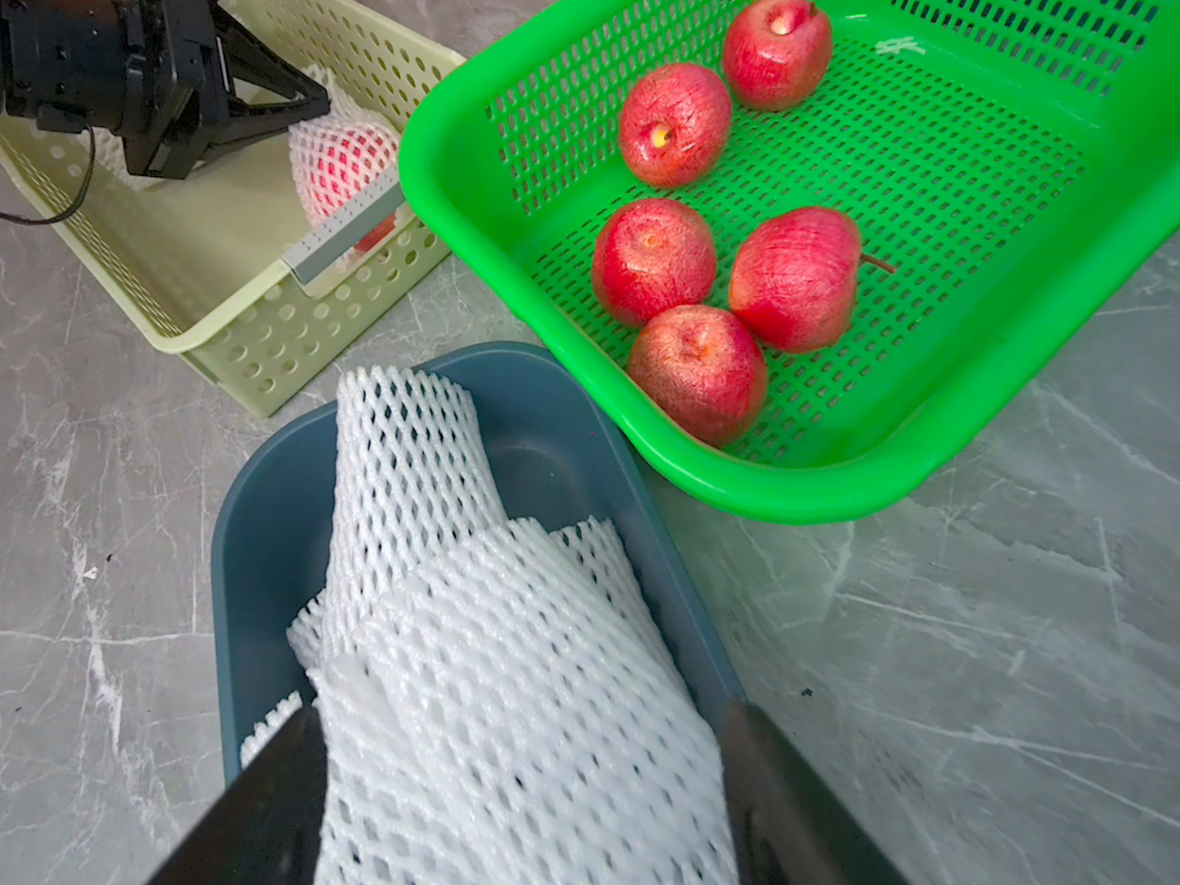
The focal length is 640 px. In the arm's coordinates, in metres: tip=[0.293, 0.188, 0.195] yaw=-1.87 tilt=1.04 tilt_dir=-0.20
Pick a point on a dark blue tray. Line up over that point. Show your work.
Dark blue tray: pixel (560, 455)
Spot straight below the gripper: (589, 777)
Error right in the picture ≈ -0.014 m
Error up in the picture ≈ 0.131 m
Picture right, in the arm's axes = (cos(yaw), sin(yaw)) = (cos(-1.87), sin(-1.87)) = (-0.295, -0.956)
Picture up, in the arm's axes = (-sin(yaw), cos(yaw)) = (0.956, -0.295)
Move = error right · picture right + error up · picture up = -0.014 · (-0.295, -0.956) + 0.131 · (0.956, -0.295) = (0.129, -0.025) m
New position = tip + move = (0.293, 0.188) + (0.129, -0.025) = (0.422, 0.163) m
Length of the move = √(0.129² + (-0.025)²) = 0.131 m
Lined up before the move (within 0.02 m)? 0.131 ≥ 0.02, so no
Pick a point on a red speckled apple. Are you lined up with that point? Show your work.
Red speckled apple: pixel (782, 33)
Spot straight below the gripper: (589, 777)
Error right in the picture ≈ 0.125 m
Error up in the picture ≈ 0.346 m
Picture right, in the arm's axes = (cos(yaw), sin(yaw)) = (cos(-1.87), sin(-1.87)) = (-0.295, -0.956)
Picture up, in the arm's axes = (-sin(yaw), cos(yaw)) = (0.956, -0.295)
Move = error right · picture right + error up · picture up = 0.125 · (-0.295, -0.956) + 0.346 · (0.956, -0.295) = (0.294, -0.222) m
New position = tip + move = (0.293, 0.188) + (0.294, -0.222) = (0.587, -0.034) m
Length of the move = √(0.294² + (-0.222)²) = 0.368 m
Lined up (within 0.02 m)? 0.368 ≥ 0.02, so no
